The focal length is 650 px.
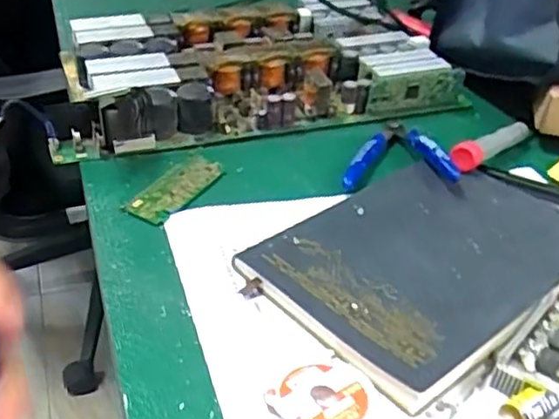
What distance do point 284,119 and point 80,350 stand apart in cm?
89.5

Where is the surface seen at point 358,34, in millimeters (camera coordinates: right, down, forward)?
(74, -169, 668)

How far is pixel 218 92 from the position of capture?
58.7 centimetres

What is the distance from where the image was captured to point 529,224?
462 mm

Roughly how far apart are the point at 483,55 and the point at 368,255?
0.288m

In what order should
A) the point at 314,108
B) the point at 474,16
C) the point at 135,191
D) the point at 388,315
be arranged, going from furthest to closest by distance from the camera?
the point at 474,16 > the point at 314,108 > the point at 135,191 > the point at 388,315

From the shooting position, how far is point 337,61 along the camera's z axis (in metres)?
0.618

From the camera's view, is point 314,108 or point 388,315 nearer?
point 388,315

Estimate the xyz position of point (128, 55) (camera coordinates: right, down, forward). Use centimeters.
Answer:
(-13.5, -13.7, 57.8)

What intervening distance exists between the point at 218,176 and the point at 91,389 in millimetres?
856

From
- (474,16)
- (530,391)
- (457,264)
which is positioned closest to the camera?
(530,391)

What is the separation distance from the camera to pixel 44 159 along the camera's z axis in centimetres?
87.9

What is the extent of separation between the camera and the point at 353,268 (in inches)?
15.90

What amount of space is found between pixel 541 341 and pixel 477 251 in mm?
90

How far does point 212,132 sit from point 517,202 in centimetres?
23.6

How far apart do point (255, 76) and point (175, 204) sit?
181mm

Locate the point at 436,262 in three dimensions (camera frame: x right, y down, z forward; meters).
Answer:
(0.096, 0.034, 0.418)

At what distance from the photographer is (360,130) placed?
22.28 inches

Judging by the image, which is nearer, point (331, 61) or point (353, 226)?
point (353, 226)

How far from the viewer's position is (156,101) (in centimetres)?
50.7

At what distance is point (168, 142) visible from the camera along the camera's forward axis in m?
0.526

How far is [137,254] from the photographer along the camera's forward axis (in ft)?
1.366

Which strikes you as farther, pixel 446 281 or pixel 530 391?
pixel 446 281
